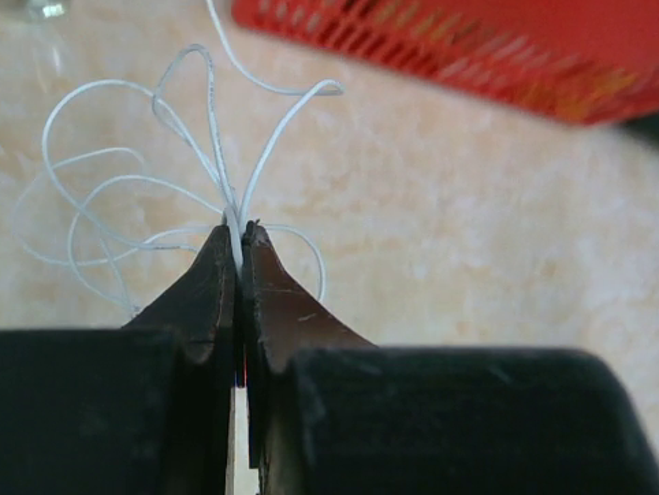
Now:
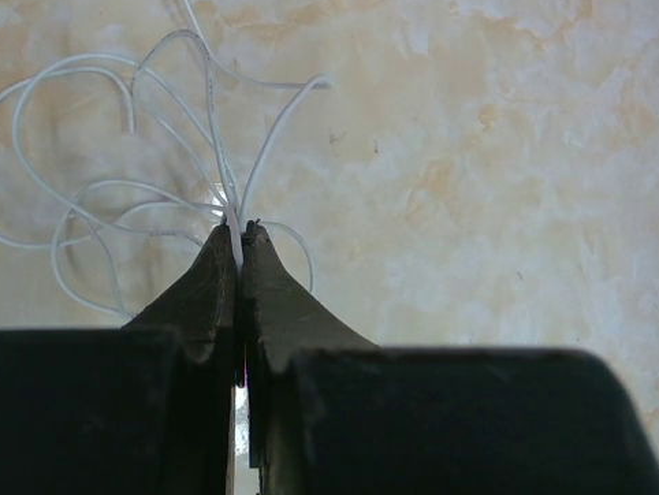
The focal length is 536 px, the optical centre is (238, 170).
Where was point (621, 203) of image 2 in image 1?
hidden
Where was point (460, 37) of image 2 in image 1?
[448, 275]
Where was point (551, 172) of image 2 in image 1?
hidden
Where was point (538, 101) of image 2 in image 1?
[503, 325]
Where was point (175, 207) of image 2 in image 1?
hidden
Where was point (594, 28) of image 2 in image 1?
[556, 284]
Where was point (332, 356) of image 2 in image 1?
on the gripper
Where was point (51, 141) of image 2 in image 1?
hidden
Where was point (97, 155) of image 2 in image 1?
hidden
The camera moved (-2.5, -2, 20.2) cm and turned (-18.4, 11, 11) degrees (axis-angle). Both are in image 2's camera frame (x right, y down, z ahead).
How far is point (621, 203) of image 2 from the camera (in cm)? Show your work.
Same point in image 1: hidden, so can't triangulate
Depth by eye ≈ 31.3 cm
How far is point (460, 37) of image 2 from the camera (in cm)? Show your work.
Same point in image 1: (448, 275)
Lens distortion: small
Corrected for the turn = (448, 275) rotated by (18.4, -11, -11) degrees = (335, 71)
Parallax in x = 335 − 460 = -125 px
Pixels from centre = 335 − 238 = 97 px
Depth = (focal length × move right − pixels from centre × move ahead) ÷ parallax = (536 × (-2.5) − 97 × 20.2) ÷ (-125) = (-1340 − 1959.4) ÷ (-125) = -3299.4 ÷ (-125) = 26.4 cm
